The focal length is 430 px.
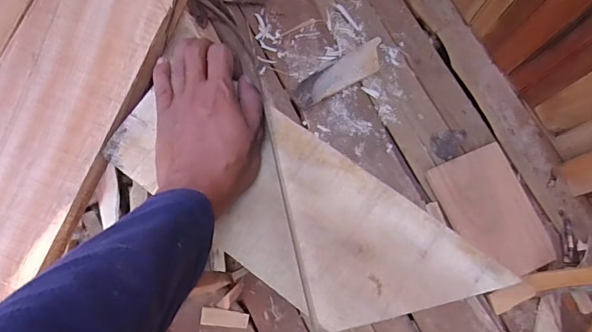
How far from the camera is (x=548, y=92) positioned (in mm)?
1129

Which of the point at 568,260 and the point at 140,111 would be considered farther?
the point at 568,260

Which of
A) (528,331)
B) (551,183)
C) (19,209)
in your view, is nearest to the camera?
(19,209)

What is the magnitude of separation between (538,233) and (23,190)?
112.8cm

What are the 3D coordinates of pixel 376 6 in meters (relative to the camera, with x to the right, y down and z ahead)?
(0.238, -0.475, 1.287)

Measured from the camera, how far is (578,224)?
3.756 feet

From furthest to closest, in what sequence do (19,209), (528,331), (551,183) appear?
(551,183) → (528,331) → (19,209)

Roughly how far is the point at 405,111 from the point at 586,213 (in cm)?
53.8

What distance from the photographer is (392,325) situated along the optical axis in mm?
1066

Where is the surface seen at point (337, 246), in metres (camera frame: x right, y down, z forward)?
(0.033, 0.065, 0.346)

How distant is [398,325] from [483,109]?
648 millimetres

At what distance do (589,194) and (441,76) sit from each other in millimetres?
486

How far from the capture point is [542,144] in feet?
3.90

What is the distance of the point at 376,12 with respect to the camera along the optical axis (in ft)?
4.19

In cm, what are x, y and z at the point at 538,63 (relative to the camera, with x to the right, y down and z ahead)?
(61.8, -26.1, 110.5)

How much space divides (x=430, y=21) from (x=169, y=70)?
1102 mm

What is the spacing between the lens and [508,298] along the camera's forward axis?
3.532 ft

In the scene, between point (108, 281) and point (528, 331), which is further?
point (528, 331)

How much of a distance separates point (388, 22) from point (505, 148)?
49.4 centimetres

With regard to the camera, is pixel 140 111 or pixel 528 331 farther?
pixel 528 331

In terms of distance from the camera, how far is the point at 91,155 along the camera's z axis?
0.37 metres

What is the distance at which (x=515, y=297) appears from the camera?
1.07 m

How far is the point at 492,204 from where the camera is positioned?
1.11 meters
